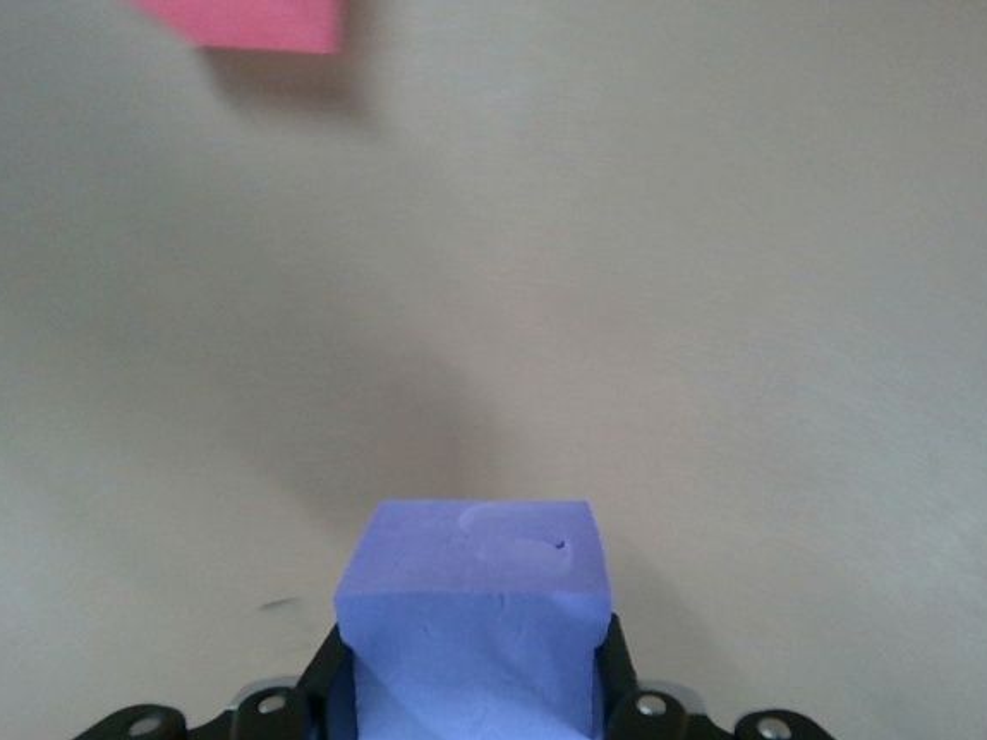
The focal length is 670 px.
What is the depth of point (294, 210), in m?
0.267
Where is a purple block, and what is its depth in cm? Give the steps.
Location: (474, 601)
Edge pixels: (356, 662), (593, 662)
Span in the image = 593 − 356 = 237 px
Real span ≈ 4.9 cm
Depth = focal length × real span / span in the image = 670 × 4.9 / 237 = 13.9 cm
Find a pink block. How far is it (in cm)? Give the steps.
Location: (280, 35)
Edge pixels: (169, 26), (340, 26)
Span in the image = 340 − 169 = 171 px
Real span ≈ 6.0 cm
Depth = focal length × real span / span in the image = 670 × 6.0 / 171 = 23.5 cm
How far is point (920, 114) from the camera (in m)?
0.233
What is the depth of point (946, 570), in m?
0.253
